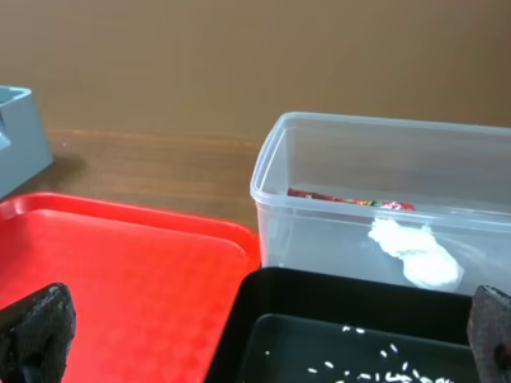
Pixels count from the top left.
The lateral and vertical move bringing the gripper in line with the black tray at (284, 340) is 9 mm to the right and 182 mm down.
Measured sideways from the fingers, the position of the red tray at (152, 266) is 109 mm to the left.
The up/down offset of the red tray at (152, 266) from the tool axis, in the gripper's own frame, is 178 mm down.
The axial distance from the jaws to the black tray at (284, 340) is 149 mm.
